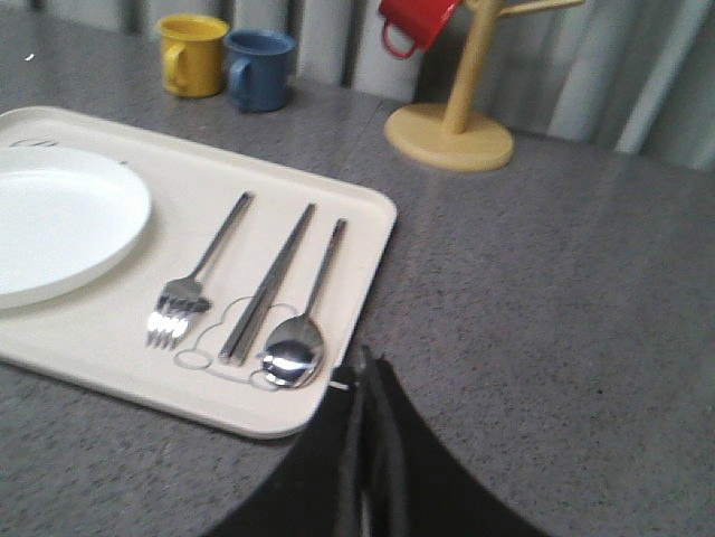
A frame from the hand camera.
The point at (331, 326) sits 36.8 centimetres from the camera.
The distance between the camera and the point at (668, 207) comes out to 58.1 centimetres.
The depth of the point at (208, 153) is 51.5 centimetres.
